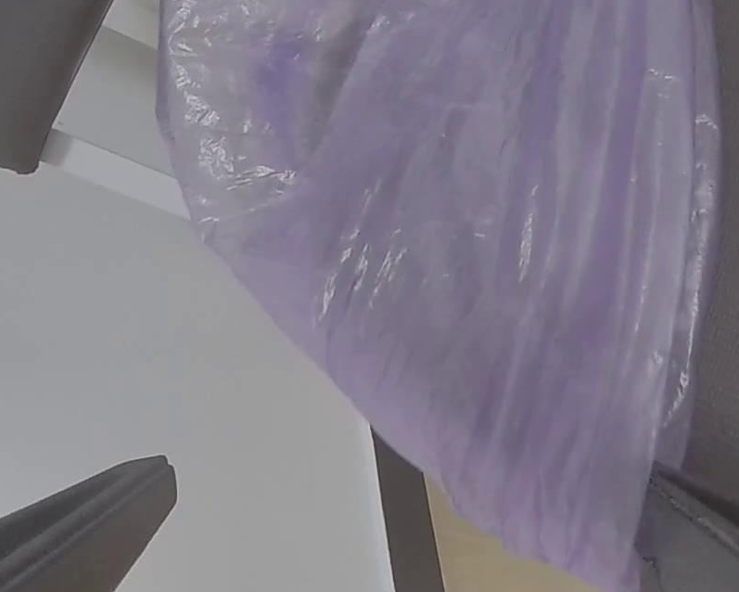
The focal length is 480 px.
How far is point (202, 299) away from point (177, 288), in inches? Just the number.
1.5
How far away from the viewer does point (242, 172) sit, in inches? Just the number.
6.7
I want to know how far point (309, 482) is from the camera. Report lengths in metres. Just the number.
0.640
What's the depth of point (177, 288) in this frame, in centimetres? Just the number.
64.9
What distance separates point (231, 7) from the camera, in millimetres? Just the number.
175
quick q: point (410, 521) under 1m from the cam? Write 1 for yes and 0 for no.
1
